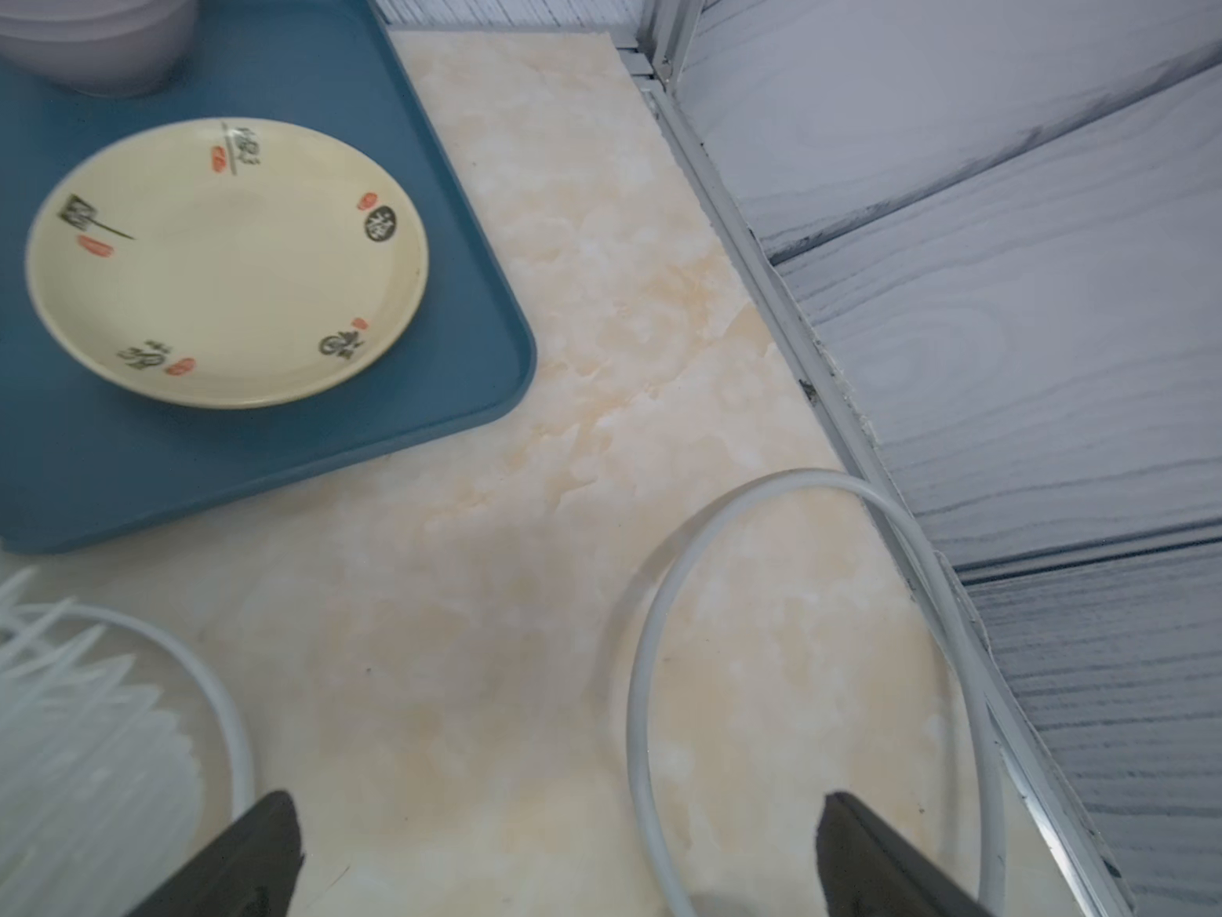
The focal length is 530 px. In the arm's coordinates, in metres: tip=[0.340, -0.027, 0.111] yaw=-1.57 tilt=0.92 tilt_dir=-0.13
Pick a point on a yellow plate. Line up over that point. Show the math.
Yellow plate: pixel (223, 261)
Going straight down, the gripper lands at: (516, 771)
Offset right in the image ≈ -0.133 m
Offset up in the image ≈ 0.176 m
Image right, in the arm's axes = (cos(yaw), sin(yaw)) = (cos(-1.57), sin(-1.57)) = (0.001, -1.000)
Image up, in the arm's axes = (-sin(yaw), cos(yaw)) = (1.000, 0.001)
Move = offset right × image right + offset up × image up = -0.133 × (0.001, -1.000) + 0.176 × (1.000, 0.001) = (0.176, 0.133) m
Goal = tip + move = (0.340, -0.027) + (0.176, 0.133) = (0.516, 0.106) m
Length of the move = √(0.176² + 0.133²) = 0.221 m
Lined up to begin with (within 0.02 m)? 0.221 ≥ 0.02, so no
